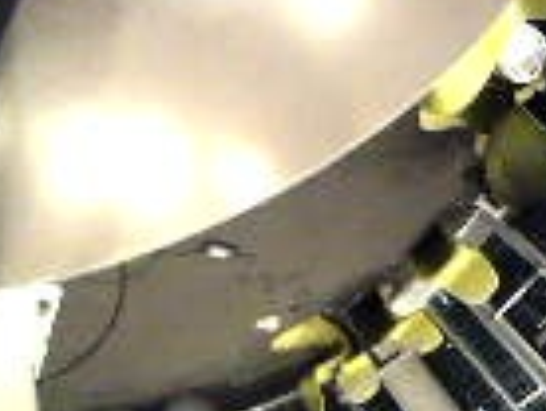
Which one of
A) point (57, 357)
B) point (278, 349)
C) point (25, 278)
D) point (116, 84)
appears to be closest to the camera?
point (116, 84)

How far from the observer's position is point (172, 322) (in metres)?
1.651

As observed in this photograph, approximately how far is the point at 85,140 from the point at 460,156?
240.5cm

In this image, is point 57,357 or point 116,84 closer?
point 116,84

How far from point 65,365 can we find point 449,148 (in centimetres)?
287.9

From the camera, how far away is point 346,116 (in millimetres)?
162

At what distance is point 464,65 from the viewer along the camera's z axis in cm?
64.1

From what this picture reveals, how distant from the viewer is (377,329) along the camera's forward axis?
282.1 cm

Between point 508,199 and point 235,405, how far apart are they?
3.852m

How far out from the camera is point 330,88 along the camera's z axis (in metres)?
0.144

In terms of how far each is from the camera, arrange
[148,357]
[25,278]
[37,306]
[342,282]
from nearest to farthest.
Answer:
[25,278] → [37,306] → [148,357] → [342,282]

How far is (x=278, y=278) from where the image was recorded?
1.838 m

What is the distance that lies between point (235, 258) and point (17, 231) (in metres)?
1.431

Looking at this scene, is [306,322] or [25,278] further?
[306,322]

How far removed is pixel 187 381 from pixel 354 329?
1.537 metres

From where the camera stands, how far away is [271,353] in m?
2.675

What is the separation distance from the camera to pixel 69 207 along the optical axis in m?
0.118

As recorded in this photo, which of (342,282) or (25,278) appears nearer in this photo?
(25,278)

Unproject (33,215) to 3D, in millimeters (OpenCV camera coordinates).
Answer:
(-106, 7, 111)

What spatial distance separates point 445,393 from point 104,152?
405.7 centimetres

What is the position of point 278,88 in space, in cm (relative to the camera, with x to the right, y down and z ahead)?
(0.2, -5.4, 13.1)

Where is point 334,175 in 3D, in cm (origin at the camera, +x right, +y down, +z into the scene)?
(30.4, -14.4, 144.6)

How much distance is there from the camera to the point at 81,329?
4.491 feet
